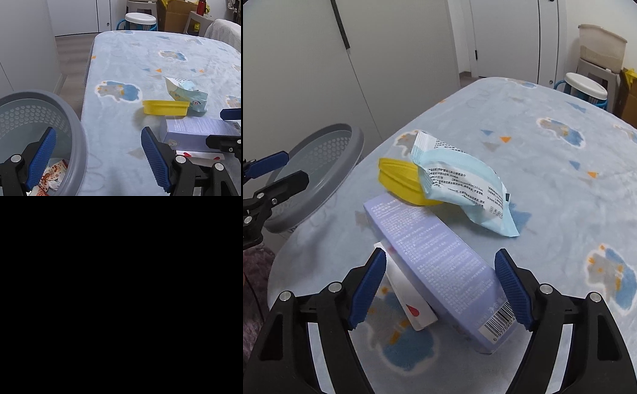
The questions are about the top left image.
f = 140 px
The range from the camera to the box located at (196, 133) is 164 millimeters.
The depth of the surface at (99, 38) is 468 millimeters.
Relative to the camera, the grey perforated bin located at (15, 123) sits at a depth of 272 millimeters.
As far as I can tell, the white-lidded bucket located at (140, 20) is 980 millimeters from the camera.
Seen from the camera, the surface at (114, 5) lies at a depth of 1457 millimeters.
